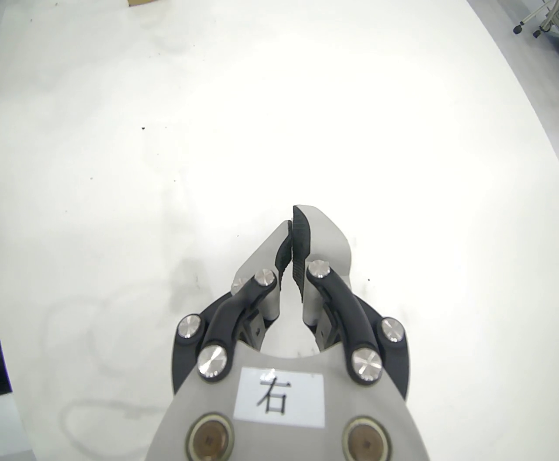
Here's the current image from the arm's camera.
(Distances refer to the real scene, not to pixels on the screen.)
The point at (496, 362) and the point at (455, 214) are 133 mm apart.
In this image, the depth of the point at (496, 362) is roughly 157 mm.
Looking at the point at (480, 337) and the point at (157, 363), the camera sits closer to the point at (157, 363).
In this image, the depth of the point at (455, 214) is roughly 182 mm.
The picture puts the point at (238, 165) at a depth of 173 mm.
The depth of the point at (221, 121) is 180 mm.
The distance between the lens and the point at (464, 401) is 148 mm.
